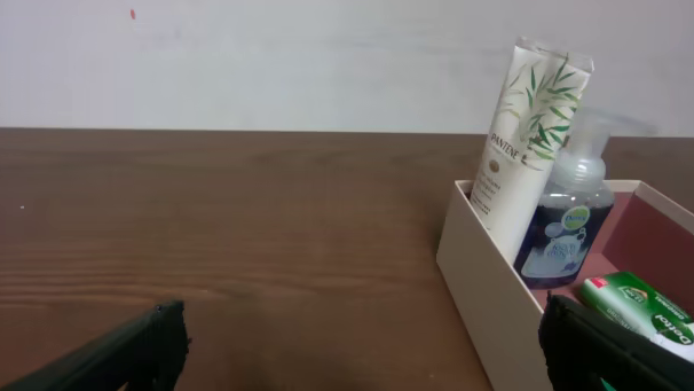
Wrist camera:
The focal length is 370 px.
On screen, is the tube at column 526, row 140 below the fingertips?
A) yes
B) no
B
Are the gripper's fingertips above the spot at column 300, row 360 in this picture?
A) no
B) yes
B
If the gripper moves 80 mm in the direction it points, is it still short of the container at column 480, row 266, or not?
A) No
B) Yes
B
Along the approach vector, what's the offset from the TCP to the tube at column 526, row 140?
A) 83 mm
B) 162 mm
B
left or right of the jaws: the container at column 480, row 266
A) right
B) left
A
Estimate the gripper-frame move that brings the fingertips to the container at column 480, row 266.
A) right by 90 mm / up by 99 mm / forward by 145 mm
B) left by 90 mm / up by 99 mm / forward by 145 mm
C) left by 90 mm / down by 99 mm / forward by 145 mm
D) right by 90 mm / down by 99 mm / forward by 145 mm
D
